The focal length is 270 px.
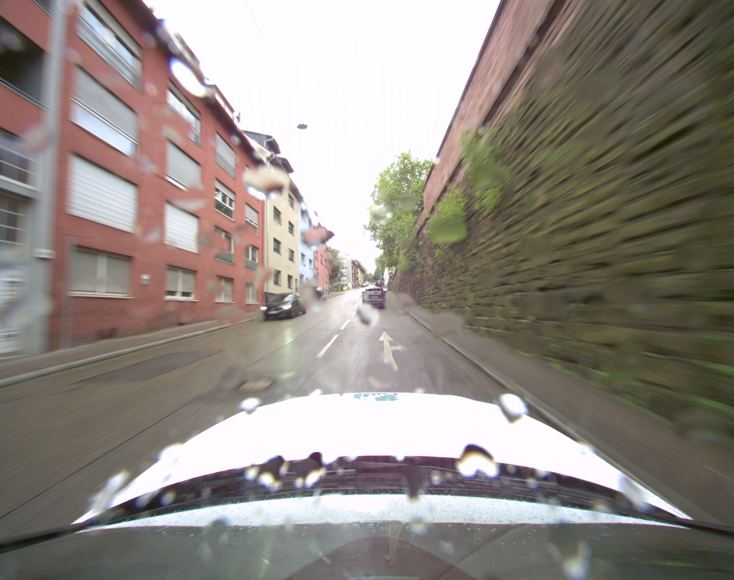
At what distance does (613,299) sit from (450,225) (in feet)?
28.6

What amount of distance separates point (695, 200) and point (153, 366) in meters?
9.07

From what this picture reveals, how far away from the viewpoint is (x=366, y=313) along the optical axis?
54.4 ft

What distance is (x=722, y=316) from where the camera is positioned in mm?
2615

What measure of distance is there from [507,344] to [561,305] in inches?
73.2

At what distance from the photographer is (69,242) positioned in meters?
7.94

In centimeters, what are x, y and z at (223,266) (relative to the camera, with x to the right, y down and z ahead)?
(-866, -128, 1595)

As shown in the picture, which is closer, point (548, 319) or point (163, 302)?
point (548, 319)

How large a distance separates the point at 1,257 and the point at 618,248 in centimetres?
1269

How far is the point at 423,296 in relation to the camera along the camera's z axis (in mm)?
18918

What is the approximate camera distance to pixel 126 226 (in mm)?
9958

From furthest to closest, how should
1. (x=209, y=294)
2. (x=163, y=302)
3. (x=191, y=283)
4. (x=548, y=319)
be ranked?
(x=209, y=294) → (x=191, y=283) → (x=163, y=302) → (x=548, y=319)

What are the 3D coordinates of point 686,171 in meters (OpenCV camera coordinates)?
(3.51, -1.29, 3.07)

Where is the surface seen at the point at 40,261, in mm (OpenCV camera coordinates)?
(-8715, -705, 7228)

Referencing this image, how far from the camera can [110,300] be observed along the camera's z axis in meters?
9.13

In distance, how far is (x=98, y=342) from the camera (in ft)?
28.5

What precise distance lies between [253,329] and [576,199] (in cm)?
1128

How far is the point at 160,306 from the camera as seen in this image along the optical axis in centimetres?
1119

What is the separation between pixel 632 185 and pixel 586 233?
0.94 metres

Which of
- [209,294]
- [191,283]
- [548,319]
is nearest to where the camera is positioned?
[548,319]

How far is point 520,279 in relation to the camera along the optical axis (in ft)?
21.1

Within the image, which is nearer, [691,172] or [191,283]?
[691,172]

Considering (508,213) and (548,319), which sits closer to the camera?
(548,319)
